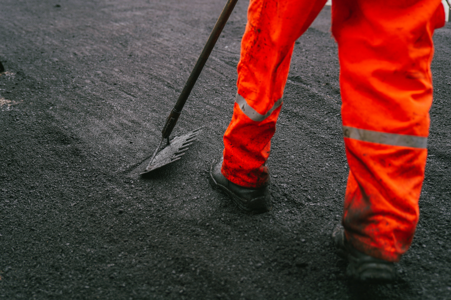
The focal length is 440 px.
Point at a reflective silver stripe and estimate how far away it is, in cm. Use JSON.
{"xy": [385, 137], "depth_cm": 106.6}
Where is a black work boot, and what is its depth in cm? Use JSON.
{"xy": [362, 261], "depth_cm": 112.8}
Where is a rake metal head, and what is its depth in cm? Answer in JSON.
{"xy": [173, 150], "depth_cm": 165.6}
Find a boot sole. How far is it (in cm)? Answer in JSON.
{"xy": [232, 193], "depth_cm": 146.3}
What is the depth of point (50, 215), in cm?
144.4
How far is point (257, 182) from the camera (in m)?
1.419
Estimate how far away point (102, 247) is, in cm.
132.0
